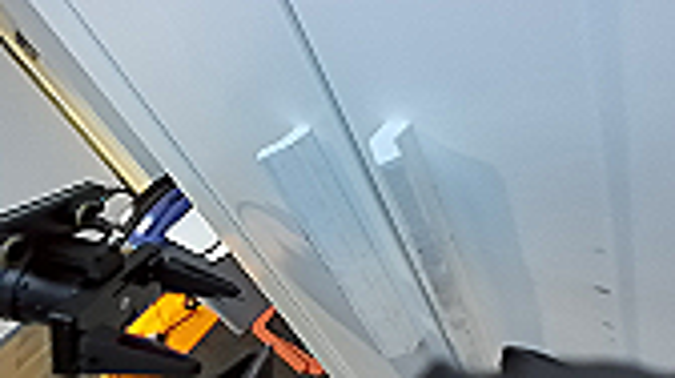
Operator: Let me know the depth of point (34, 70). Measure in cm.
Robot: 163.9 centimeters
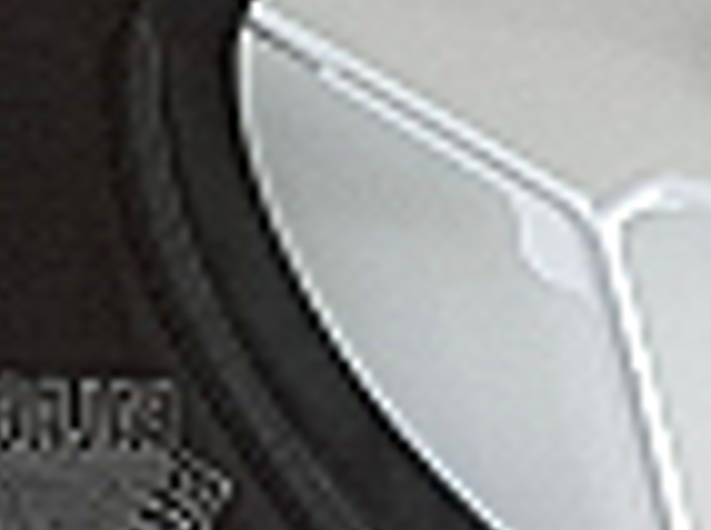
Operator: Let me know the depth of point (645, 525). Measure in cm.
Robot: 25.5 centimeters
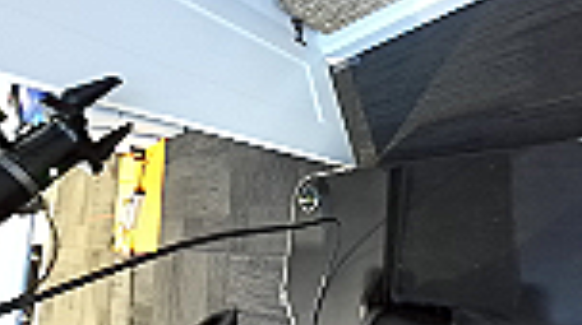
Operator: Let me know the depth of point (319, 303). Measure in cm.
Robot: 63.5 centimeters
